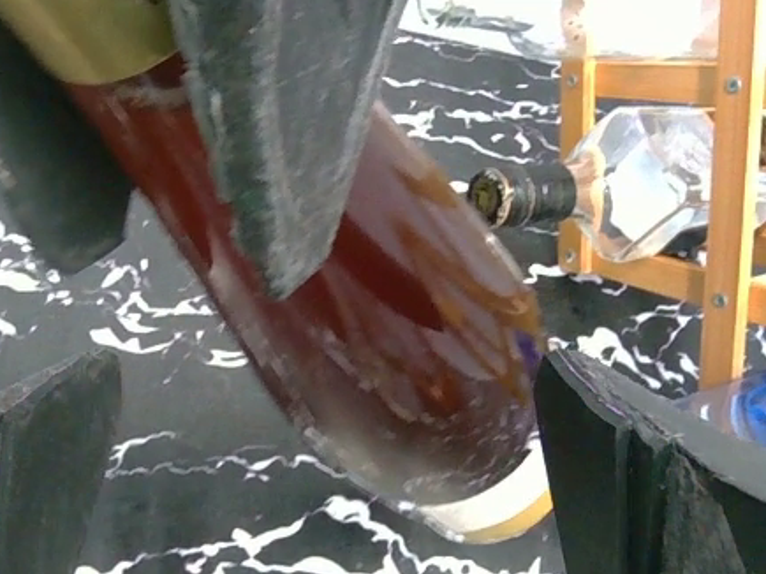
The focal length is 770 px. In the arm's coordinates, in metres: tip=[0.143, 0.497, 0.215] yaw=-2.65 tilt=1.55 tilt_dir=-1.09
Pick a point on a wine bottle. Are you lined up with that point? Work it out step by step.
Wine bottle: pixel (397, 347)
Where the gripper would land if lowered straight down: (329, 365)
Offset right in the image: about 0.008 m
Offset up in the image: about -0.004 m
Image right, in the arm's axes = (cos(yaw), sin(yaw)) = (cos(-2.65), sin(-2.65)) = (-0.882, -0.472)
Image up, in the arm's axes = (-sin(yaw), cos(yaw)) = (0.472, -0.882)
Move = offset right * image right + offset up * image up = 0.008 * (-0.882, -0.472) + (-0.004) * (0.472, -0.882) = (-0.009, 0.000) m
Goal = tip + move = (0.143, 0.497) + (-0.009, 0.000) = (0.134, 0.497) m
Distance to move = sqrt((-0.009)^2 + 0.000^2) = 0.009 m
Lined up (within 0.02 m)? 0.009 < 0.02, so yes
